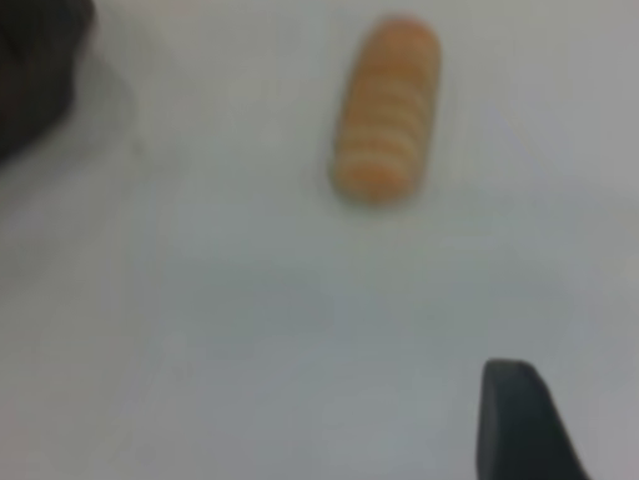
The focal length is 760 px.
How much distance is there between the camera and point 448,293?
482 mm

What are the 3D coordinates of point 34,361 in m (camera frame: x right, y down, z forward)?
(-0.174, 0.074, 0.469)

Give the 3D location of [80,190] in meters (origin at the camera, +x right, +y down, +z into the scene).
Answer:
(-0.165, -0.034, 0.527)

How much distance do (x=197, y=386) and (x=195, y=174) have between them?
15.3 cm

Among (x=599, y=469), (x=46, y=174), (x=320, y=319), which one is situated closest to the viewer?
(x=599, y=469)

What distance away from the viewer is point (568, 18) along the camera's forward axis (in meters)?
0.590

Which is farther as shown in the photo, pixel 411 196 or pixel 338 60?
pixel 338 60

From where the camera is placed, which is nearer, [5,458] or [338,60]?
[5,458]

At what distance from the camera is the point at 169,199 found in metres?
0.522

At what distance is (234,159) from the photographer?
53.6 cm

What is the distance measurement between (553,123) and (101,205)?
322mm

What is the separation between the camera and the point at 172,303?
1.589 ft

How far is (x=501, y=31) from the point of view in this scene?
0.586m

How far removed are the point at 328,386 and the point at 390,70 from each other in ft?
0.708

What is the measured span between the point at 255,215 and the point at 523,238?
179 mm

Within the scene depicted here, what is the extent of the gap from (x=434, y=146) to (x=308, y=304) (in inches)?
5.89

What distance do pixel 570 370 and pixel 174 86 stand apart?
1.122 ft

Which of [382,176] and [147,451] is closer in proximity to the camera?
[147,451]

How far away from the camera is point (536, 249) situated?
0.495 m

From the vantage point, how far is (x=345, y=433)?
44.1cm

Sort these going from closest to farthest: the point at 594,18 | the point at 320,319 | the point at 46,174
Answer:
the point at 320,319 < the point at 46,174 < the point at 594,18

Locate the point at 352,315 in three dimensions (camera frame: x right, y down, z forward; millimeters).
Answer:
(21, 47, 476)

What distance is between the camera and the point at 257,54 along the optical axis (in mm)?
582
